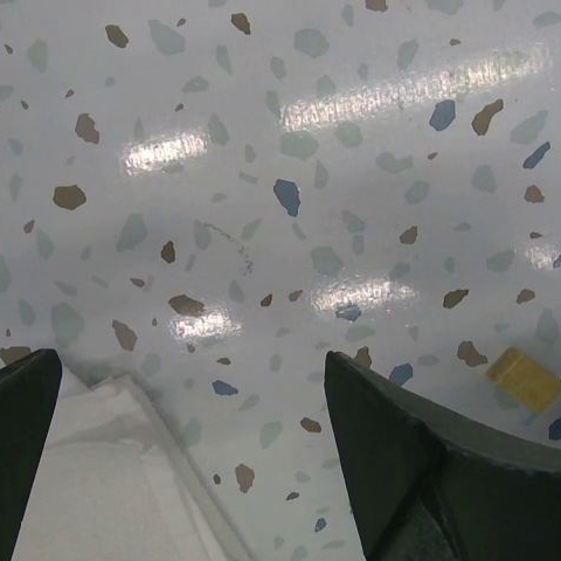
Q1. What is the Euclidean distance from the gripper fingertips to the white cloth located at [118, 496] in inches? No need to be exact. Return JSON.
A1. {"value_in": 6}

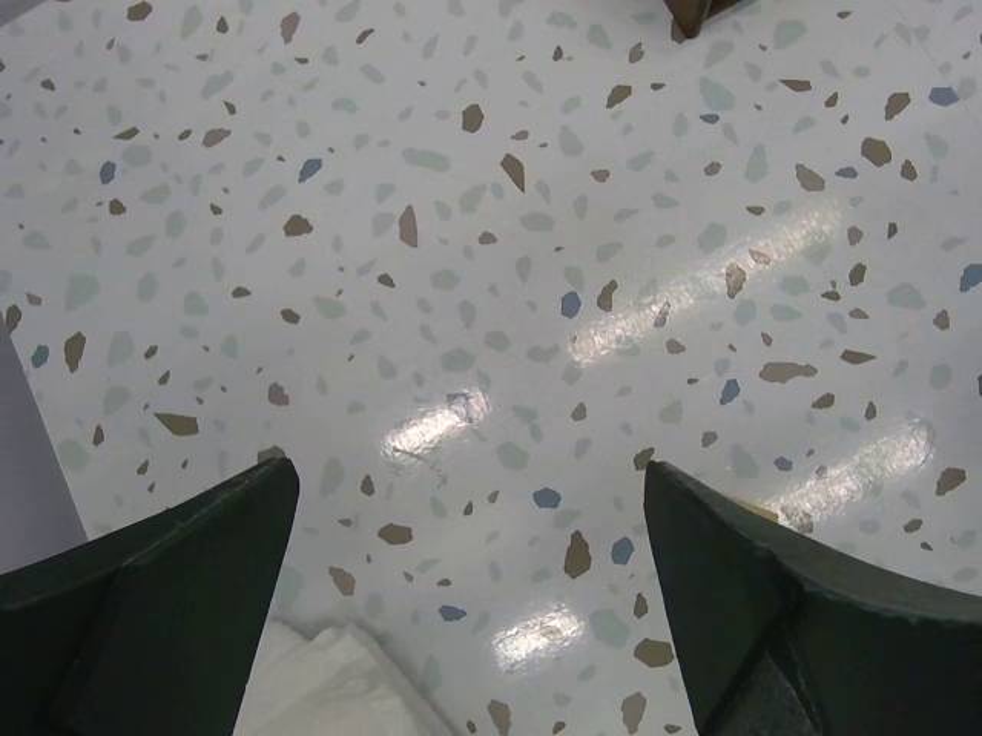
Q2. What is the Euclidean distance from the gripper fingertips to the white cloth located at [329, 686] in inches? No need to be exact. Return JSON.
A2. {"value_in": 10}

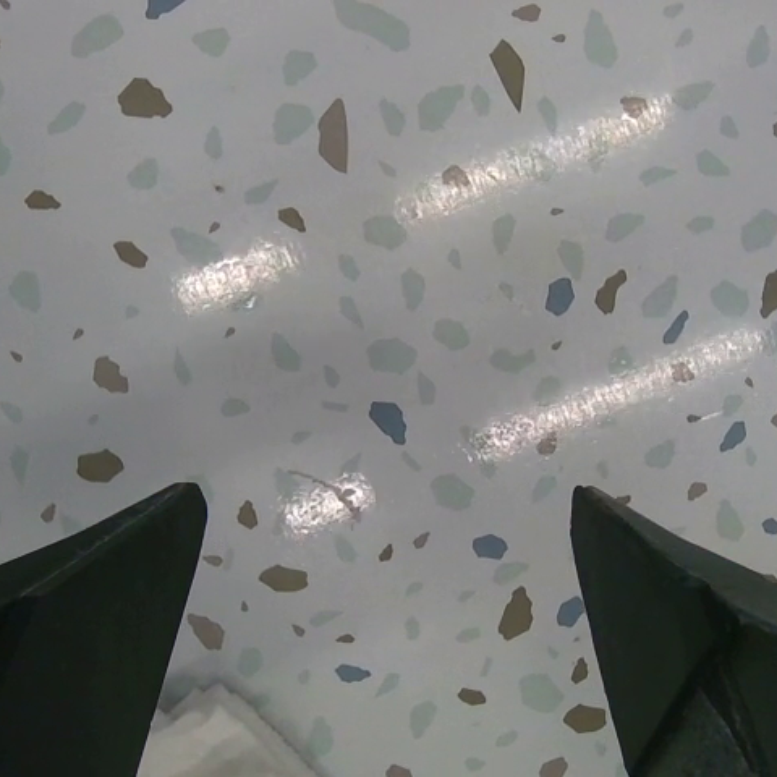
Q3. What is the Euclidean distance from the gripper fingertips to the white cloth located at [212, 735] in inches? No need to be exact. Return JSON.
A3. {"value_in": 7}

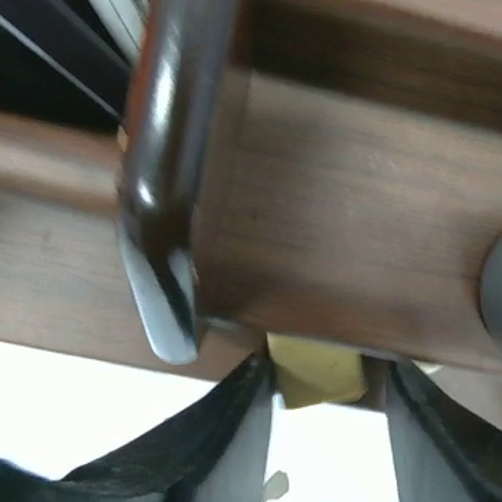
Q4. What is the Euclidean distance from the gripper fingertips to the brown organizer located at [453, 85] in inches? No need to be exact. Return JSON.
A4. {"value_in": 3}

